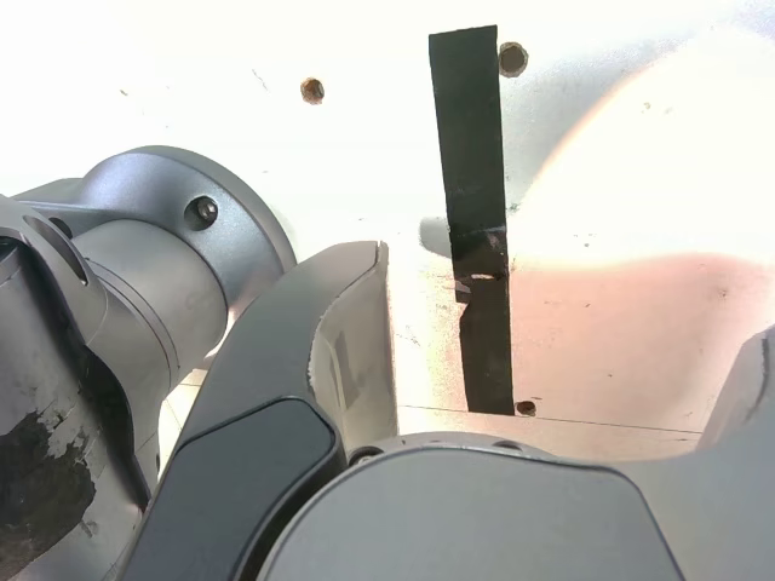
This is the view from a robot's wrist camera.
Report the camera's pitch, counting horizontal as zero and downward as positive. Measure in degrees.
55 deg

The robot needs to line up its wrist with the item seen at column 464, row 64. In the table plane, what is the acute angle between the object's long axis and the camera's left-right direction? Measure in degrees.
80 deg

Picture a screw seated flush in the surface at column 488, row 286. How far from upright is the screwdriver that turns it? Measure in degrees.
0 deg

